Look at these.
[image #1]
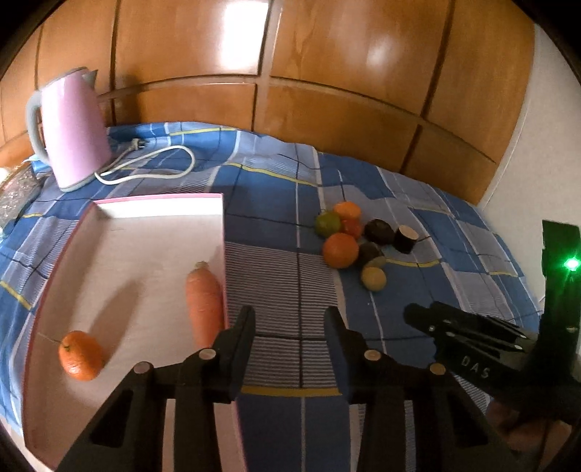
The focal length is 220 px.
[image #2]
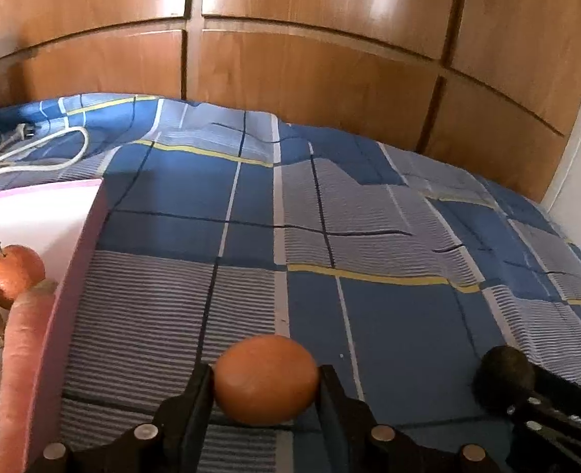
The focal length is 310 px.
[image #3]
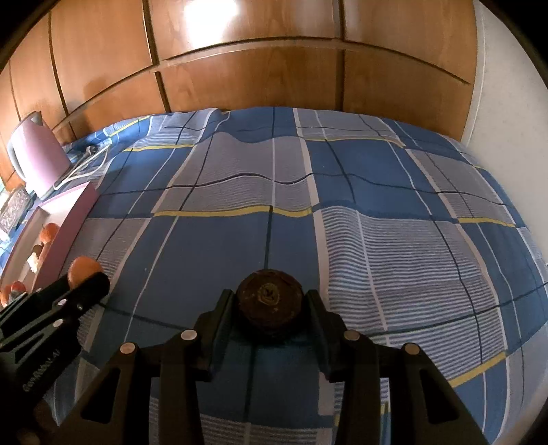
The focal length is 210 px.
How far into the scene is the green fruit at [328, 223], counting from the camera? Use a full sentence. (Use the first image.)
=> The green fruit at [328, 223] appears at a camera distance of 26 centimeters.
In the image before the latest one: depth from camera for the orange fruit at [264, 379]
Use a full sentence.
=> From the look of it, the orange fruit at [264, 379] is 9 centimeters from the camera.
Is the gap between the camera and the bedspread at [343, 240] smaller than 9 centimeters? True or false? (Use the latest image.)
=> False.
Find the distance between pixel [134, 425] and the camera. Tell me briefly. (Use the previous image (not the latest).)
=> Pixel [134, 425] lies at roughly 10 centimeters from the camera.
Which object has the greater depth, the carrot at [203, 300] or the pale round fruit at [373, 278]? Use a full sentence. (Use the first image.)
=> From the camera's viewpoint, the farther of the carrot at [203, 300] and the pale round fruit at [373, 278] is the pale round fruit.
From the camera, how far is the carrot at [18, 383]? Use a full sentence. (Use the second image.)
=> The carrot at [18, 383] appears at a camera distance of 8 centimeters.
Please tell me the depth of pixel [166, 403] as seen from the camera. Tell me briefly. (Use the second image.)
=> The camera sees pixel [166, 403] at a depth of 8 centimeters.
